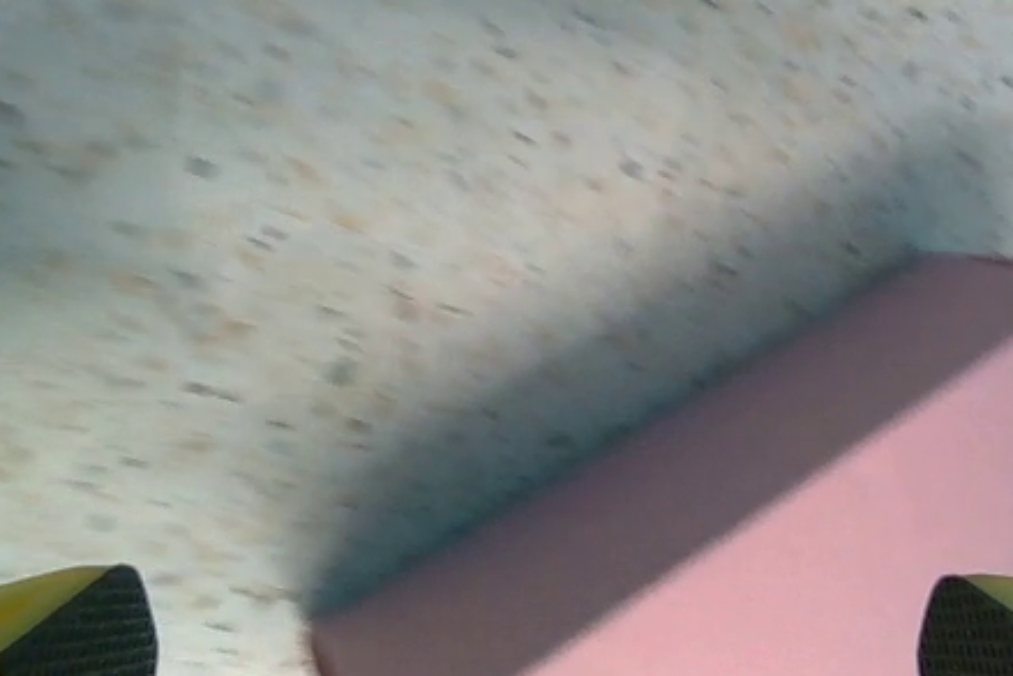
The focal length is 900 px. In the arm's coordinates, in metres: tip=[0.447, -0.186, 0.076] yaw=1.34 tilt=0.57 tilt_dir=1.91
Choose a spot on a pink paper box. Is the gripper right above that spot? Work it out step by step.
Pink paper box: pixel (665, 656)
Going straight down, the gripper lands at: (355, 435)
Error right in the picture ≈ 0.034 m
Error up in the picture ≈ -0.028 m
Picture right, in the arm's axes = (cos(yaw), sin(yaw)) = (cos(1.34), sin(1.34)) = (0.229, 0.973)
Picture up, in the arm's axes = (-sin(yaw), cos(yaw)) = (-0.973, 0.229)
Move = error right × picture right + error up × picture up = 0.034 × (0.229, 0.973) + (-0.028) × (-0.973, 0.229) = (0.035, 0.027) m
Target = tip + move = (0.447, -0.186) + (0.035, 0.027) = (0.482, -0.159) m
Length of the move = √(0.035² + 0.027²) = 0.044 m
Lined up (within 0.02 m)? 0.044 ≥ 0.02, so no
